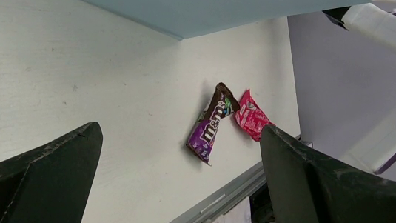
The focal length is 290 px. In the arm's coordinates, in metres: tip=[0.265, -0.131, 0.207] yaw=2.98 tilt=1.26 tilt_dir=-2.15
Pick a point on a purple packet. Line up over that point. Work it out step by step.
Purple packet: at (210, 125)
Spot straight below the gripper: (24, 137)
Error right in the image: about 0.254 m
Error up in the image: about 0.025 m
Image right, in the arm's axes = (cos(yaw), sin(yaw)) = (cos(2.98), sin(2.98)) = (-0.987, 0.161)
Image up, in the arm's axes = (-sin(yaw), cos(yaw)) = (-0.161, -0.987)
Move = error right * image right + error up * image up = 0.254 * (-0.987, 0.161) + 0.025 * (-0.161, -0.987) = (-0.255, 0.016) m
Goal = tip + move = (0.265, -0.131) + (-0.255, 0.016) = (0.010, -0.115) m
Distance to move = sqrt((-0.255)^2 + 0.016^2) = 0.256 m
Lined up to begin with (within 0.02 m)? 0.256 >= 0.02, so no
